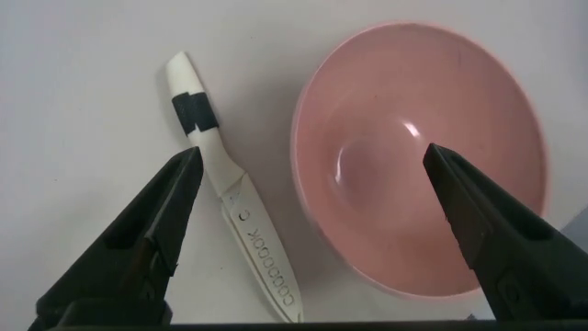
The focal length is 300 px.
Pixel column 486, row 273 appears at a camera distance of 8.6 cm.
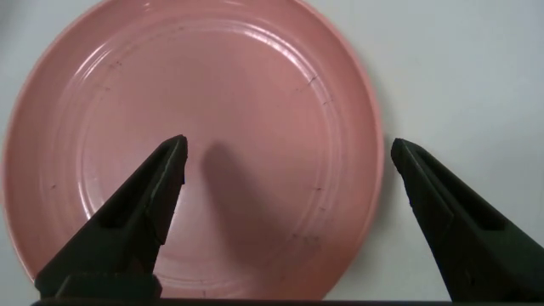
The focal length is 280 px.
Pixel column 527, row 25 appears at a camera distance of 18.2 cm.
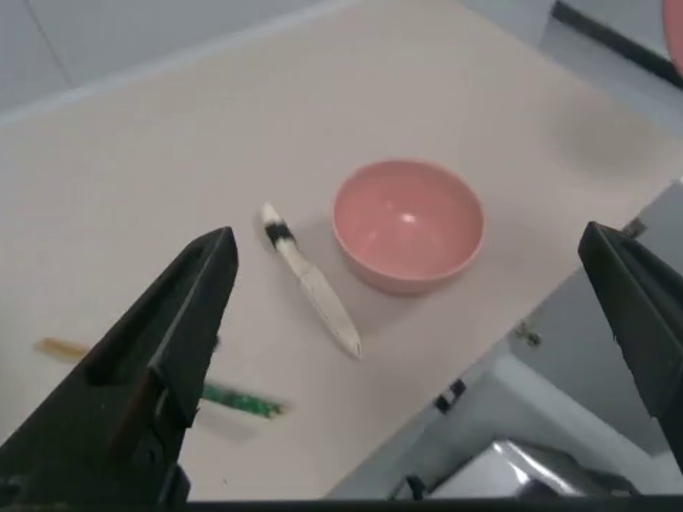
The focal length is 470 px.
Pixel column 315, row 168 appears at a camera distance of 58.8 cm.
